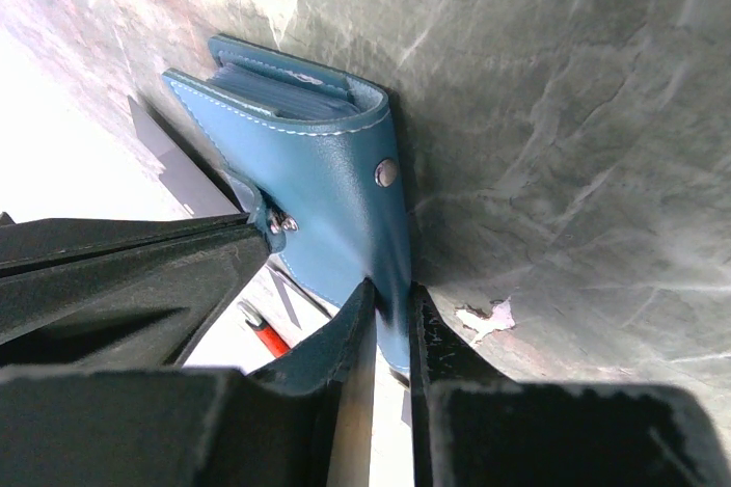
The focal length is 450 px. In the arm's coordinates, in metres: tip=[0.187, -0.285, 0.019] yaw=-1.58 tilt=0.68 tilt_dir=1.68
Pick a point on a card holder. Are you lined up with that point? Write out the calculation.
Card holder: at (321, 162)
Going straight down, the gripper lands at: (417, 272)
Gap right in the picture ~ -0.015 m
Gap up in the picture ~ 0.057 m
Picture right, in the arm's axes = (cos(yaw), sin(yaw)) = (cos(-1.58), sin(-1.58)) = (-0.009, -1.000)
Picture up, in the arm's axes = (-sin(yaw), cos(yaw)) = (1.000, -0.009)
Move = gap right * picture right + gap up * picture up = -0.015 * (-0.009, -1.000) + 0.057 * (1.000, -0.009) = (0.057, 0.014) m
Goal = tip + move = (0.187, -0.285) + (0.057, 0.014) = (0.244, -0.271) m
Length of the move = sqrt(0.057**2 + 0.014**2) = 0.059 m
Lined up (within 0.02 m)? 0.059 >= 0.02, so no
